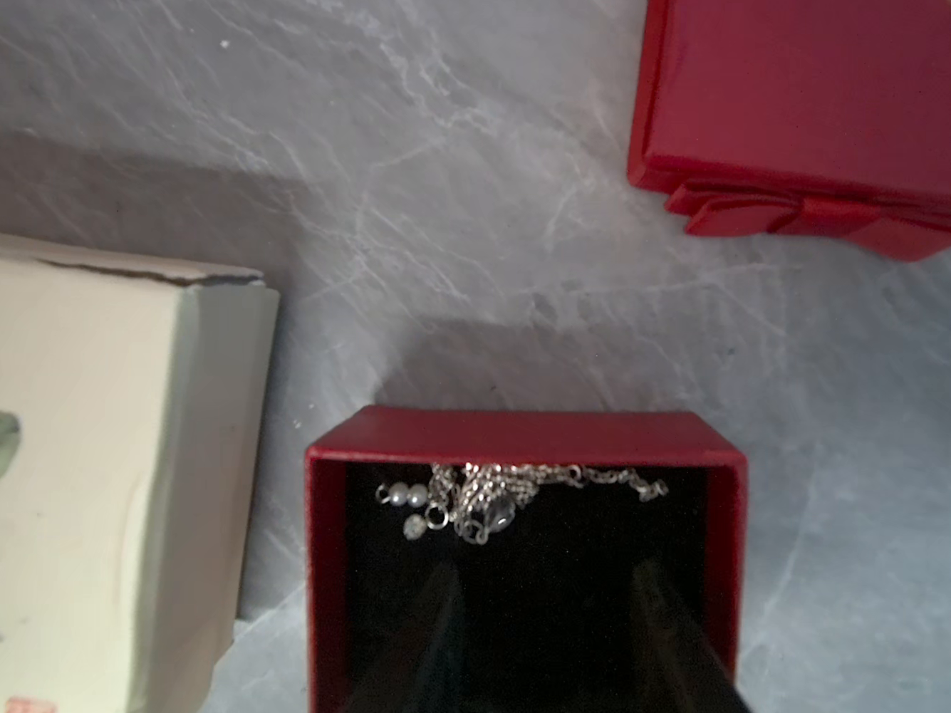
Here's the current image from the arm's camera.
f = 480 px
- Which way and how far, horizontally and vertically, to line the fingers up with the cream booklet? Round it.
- 3 inches left / 2 inches up
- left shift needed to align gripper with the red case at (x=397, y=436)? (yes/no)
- yes
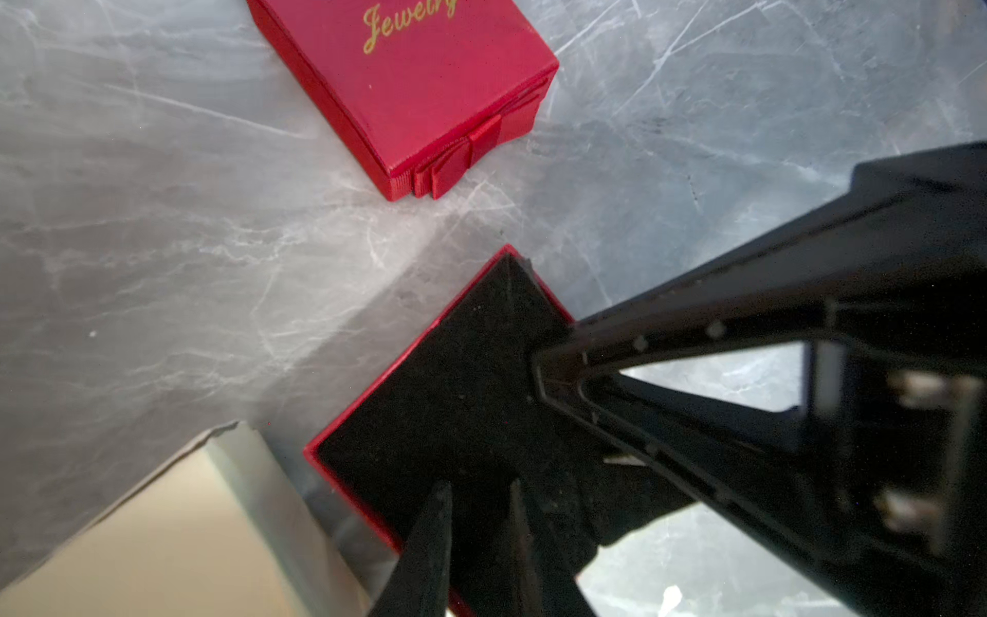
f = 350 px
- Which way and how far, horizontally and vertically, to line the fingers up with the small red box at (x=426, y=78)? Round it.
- 1 inch left / 4 inches up
